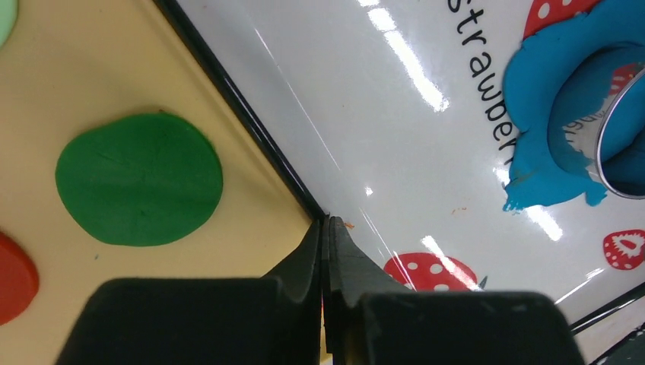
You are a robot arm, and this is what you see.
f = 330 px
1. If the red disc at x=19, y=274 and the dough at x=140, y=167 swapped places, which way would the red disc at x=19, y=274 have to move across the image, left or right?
Right.
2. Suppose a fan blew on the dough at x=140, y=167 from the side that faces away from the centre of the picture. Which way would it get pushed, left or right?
Right.
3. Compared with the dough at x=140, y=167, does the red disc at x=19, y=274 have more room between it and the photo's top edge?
Yes.
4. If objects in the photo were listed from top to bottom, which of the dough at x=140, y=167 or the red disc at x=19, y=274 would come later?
The red disc.
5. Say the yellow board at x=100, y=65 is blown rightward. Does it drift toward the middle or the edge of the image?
The middle.
